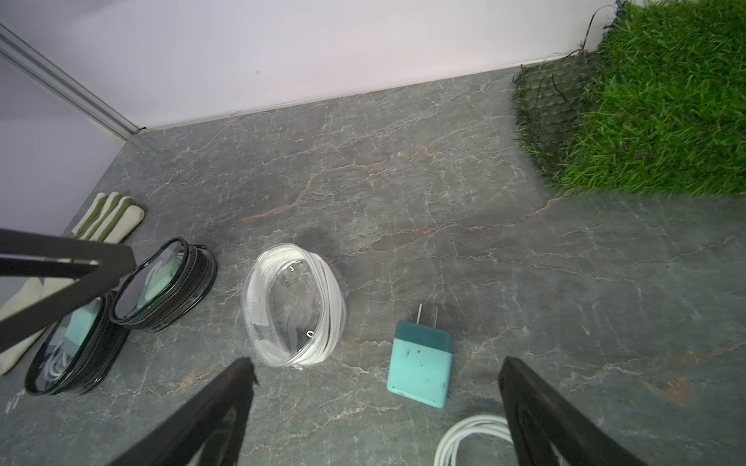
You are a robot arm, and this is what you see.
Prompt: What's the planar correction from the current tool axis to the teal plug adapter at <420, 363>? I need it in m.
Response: Right: 0.031 m, down: 0.072 m

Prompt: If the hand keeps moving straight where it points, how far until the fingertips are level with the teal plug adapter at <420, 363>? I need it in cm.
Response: Approximately 6.0 cm

